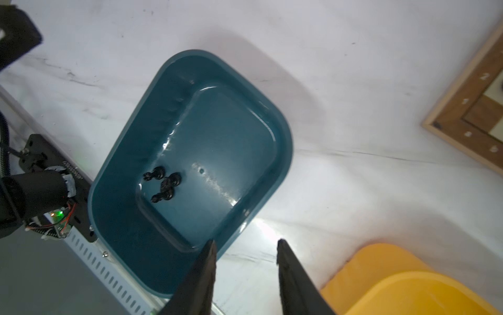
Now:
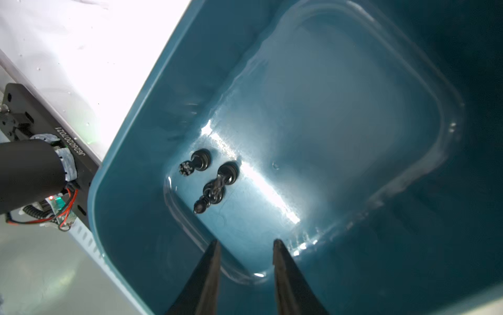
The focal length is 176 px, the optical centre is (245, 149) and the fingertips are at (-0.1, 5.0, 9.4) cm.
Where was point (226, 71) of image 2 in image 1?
[167, 122]
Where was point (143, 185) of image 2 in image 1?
[121, 190]
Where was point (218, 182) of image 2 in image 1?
[168, 183]
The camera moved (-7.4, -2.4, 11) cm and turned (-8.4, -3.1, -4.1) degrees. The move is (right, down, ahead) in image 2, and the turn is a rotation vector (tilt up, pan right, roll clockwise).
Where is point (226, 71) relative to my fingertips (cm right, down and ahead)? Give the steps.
Match in image 1: (167, 122)
Lens distortion: small
With the camera's turn undone = (167, 122) rotated by (8.4, 3.1, 4.1) degrees = (179, 90)
Parallax in x = 179 - 226 = -47 px
Pixels from centre = 179 - 245 = -66 px
Depth = (focal length * move right - pixels from centre * move ahead) / parallax = (176 * (-7.4) - (-66) * 11) / (-47) = (-1302.4 - (-726)) / (-47) = -576.4 / (-47) = 12.3 cm
Right of the camera: about -1.3 cm
Down from the camera: about -5.0 cm
Offset = (right, down, depth) - fingertips = (-1.3, -5.0, 12.3) - (-0.1, 5.0, 9.4) = (-1.2, -10.0, 2.9) cm
Is that point where the fingertips would close? no
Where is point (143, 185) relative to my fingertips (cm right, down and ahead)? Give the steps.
Match in image 1: (121, 190)
Lens distortion: small
With the camera's turn undone = (121, 190) rotated by (8.4, 3.1, 4.1) degrees = (135, 154)
Parallax in y = 154 - 185 = -31 px
Pixels from centre = 154 - 149 = 5 px
Depth = (focal length * move down - pixels from centre * move ahead) / parallax = (176 * (-2.4) - 5 * 11) / (-31) = (-422.4 - 55) / (-31) = -477.4 / (-31) = 15.4 cm
Right of the camera: about -8.9 cm
Down from the camera: about 3.0 cm
Offset = (right, down, depth) - fingertips = (-8.9, 3.0, 15.4) - (-0.1, 5.0, 9.4) = (-8.8, -2.0, 6.0) cm
Is that point where the fingertips would close? no
